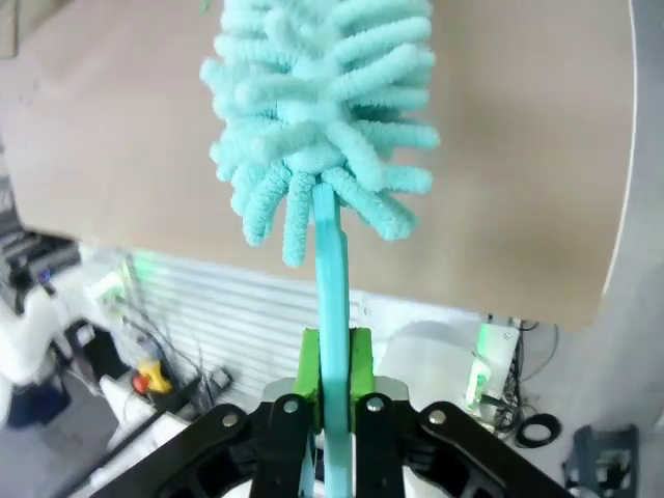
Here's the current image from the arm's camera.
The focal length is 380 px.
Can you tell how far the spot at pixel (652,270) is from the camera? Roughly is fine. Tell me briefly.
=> 942 mm from the camera.
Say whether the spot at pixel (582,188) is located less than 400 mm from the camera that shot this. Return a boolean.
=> true
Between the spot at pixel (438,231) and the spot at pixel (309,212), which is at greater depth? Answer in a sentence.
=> The spot at pixel (438,231) sits farther back.
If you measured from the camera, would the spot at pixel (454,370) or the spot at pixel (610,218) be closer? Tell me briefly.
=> Going with the spot at pixel (610,218).
